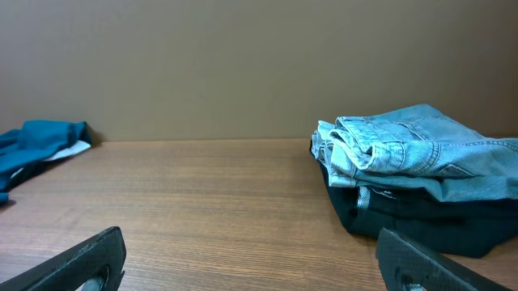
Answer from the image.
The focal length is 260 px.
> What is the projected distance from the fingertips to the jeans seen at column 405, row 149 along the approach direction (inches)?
Roughly 8.8 in.
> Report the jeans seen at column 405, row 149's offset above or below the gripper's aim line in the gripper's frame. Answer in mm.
Move the gripper 68 mm down.
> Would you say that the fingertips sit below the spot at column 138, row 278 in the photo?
No.
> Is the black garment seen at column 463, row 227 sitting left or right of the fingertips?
Right.
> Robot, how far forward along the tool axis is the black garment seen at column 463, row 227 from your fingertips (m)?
About 0.173 m, forward only.
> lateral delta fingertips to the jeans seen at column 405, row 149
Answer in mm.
Best guess: 185 mm to the right.
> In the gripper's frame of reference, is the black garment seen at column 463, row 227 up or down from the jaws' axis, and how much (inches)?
Go 5.8 in down.
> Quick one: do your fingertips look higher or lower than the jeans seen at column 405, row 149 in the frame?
The fingertips are lower in the frame.
